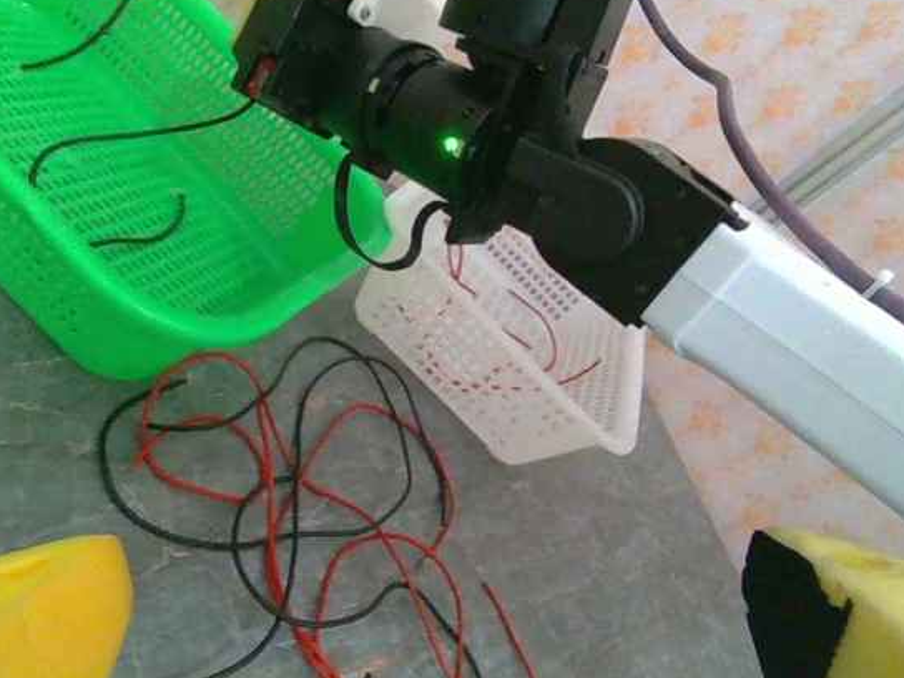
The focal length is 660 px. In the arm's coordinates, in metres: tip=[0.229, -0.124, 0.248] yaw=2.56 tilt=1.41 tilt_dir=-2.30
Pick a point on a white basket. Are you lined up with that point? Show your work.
White basket: pixel (444, 329)
Spot straight below the gripper: below the picture
Gap right in the picture ~ 0.152 m
Gap up in the picture ~ 0.330 m
Picture right, in the arm's axes = (cos(yaw), sin(yaw)) = (cos(2.56), sin(2.56)) = (-0.836, 0.549)
Picture up, in the arm's axes = (-sin(yaw), cos(yaw)) = (-0.549, -0.836)
Move = gap right * picture right + gap up * picture up = 0.152 * (-0.836, 0.549) + 0.330 * (-0.549, -0.836) = (-0.308, -0.192) m
Target = tip + move = (0.229, -0.124) + (-0.308, -0.192) = (-0.079, -0.316) m
Distance to move = sqrt((-0.308)**2 + (-0.192)**2) = 0.363 m
Lined up (within 0.02 m)? 0.363 >= 0.02, so no
